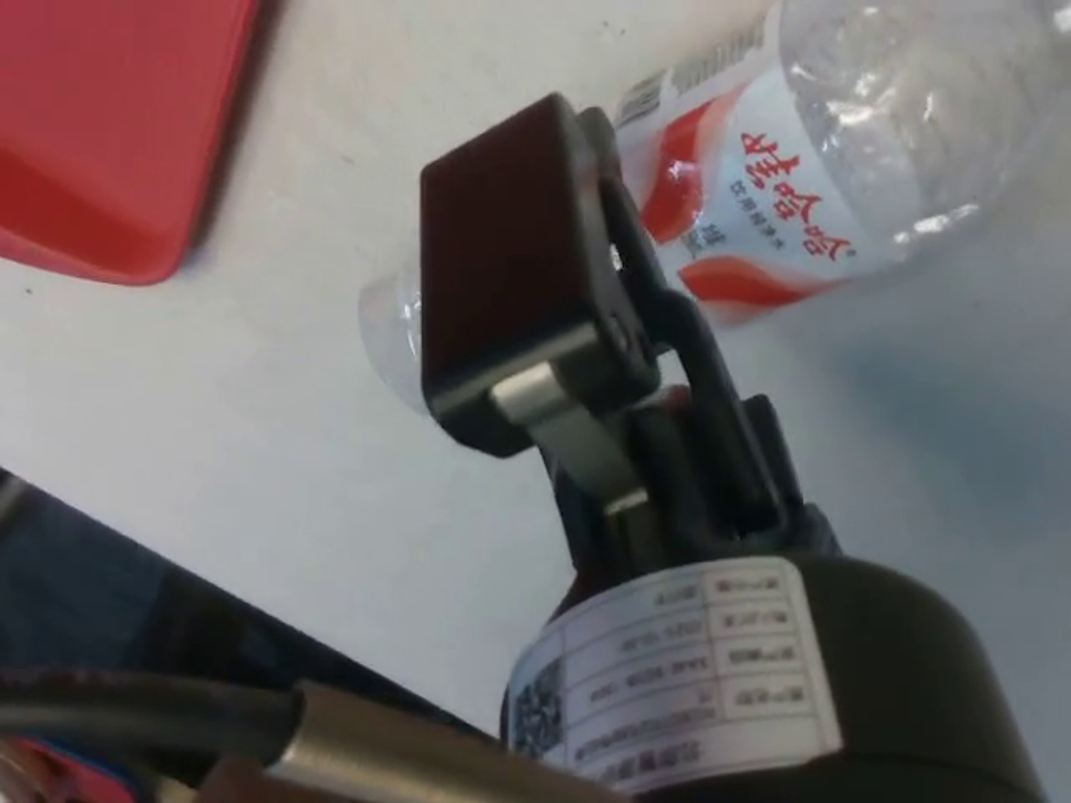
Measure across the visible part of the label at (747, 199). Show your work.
True size: about 6.3 cm
Endpoints: (689, 60), (791, 302)
Size in the image = sqrt((791 - 689)^2 + (302 - 60)^2) = 263 px
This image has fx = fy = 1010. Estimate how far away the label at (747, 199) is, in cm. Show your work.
Distance from the camera = focal length * true size / size in the image = 1010 * 6.3 / 263 = 24.2 cm
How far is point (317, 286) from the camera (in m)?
0.382
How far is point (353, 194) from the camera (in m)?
0.345
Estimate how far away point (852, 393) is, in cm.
33.8
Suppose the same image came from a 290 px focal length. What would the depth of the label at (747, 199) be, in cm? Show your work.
Distance from the camera = focal length * true size / size in the image = 290 * 6.3 / 263 = 6.9 cm
